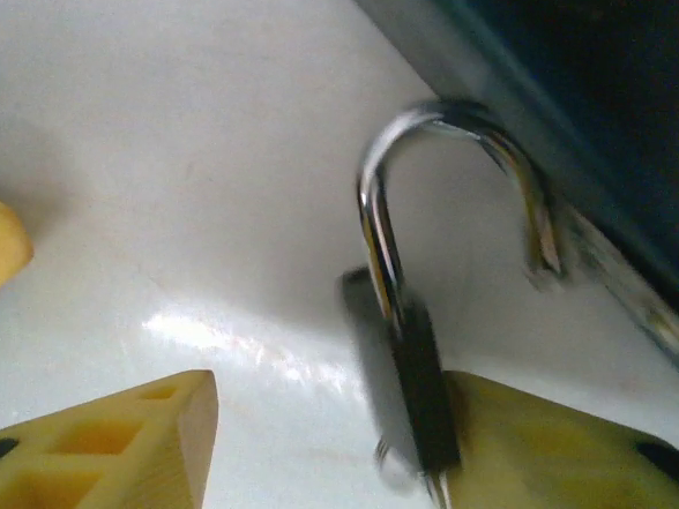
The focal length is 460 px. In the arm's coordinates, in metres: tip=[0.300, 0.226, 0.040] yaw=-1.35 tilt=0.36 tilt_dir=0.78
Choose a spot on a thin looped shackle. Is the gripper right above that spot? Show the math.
Thin looped shackle: at (467, 119)
Where the gripper would land: (345, 344)
Gap right in the picture: about 0.026 m
Gap up in the picture: about 0.058 m
Picture right, in the arm's axes = (cos(yaw), sin(yaw)) = (cos(-1.35), sin(-1.35)) = (0.219, -0.976)
Picture up, in the arm's axes = (-sin(yaw), cos(yaw)) = (0.976, 0.219)
Move = gap right * picture right + gap up * picture up = 0.026 * (0.219, -0.976) + 0.058 * (0.976, 0.219) = (0.062, -0.013) m
New position = tip + move = (0.300, 0.226) + (0.062, -0.013) = (0.362, 0.213) m
Length of the move = sqrt(0.062^2 + (-0.013)^2) = 0.063 m
Lined up (within 0.02 m)? 0.063 >= 0.02, so no
